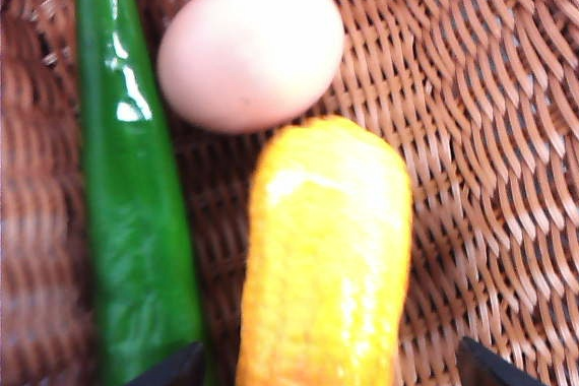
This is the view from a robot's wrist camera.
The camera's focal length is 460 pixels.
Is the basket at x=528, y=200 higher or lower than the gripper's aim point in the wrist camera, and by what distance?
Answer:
Approximately 1.1 in up.
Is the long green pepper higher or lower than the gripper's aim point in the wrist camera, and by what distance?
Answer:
Approximately 1.2 in up.
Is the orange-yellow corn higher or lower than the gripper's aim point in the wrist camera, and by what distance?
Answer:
Approximately 0.5 in up.
